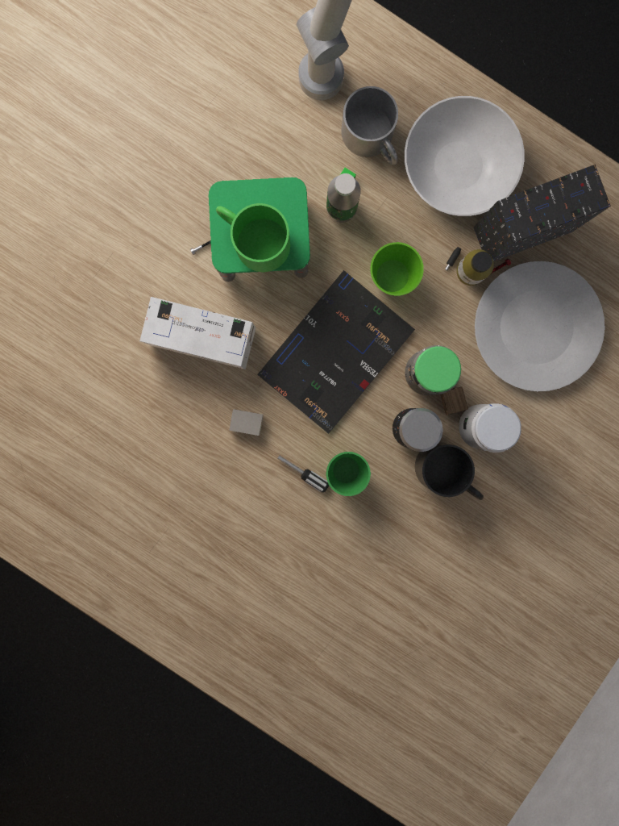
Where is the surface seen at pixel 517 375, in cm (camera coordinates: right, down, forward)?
(33.9, -6.1, 146.4)

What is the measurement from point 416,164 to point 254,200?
0.921 ft

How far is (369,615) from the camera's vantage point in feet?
4.857

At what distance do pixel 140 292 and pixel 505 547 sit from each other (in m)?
0.731

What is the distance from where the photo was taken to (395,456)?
58.24 inches

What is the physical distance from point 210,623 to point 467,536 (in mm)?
446

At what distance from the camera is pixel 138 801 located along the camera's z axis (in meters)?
2.284

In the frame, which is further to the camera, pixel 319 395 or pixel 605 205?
pixel 319 395

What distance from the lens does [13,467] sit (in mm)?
1479

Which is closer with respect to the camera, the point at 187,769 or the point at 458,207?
the point at 458,207

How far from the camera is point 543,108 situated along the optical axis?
2.275m

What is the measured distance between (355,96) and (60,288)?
0.567 m

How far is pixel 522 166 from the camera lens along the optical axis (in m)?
1.417

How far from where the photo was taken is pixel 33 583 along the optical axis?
228.1cm

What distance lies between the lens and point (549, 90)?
2.275 meters

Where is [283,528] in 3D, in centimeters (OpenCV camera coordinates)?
(-4.3, 19.0, 148.0)

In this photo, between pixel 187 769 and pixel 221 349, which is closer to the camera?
pixel 221 349
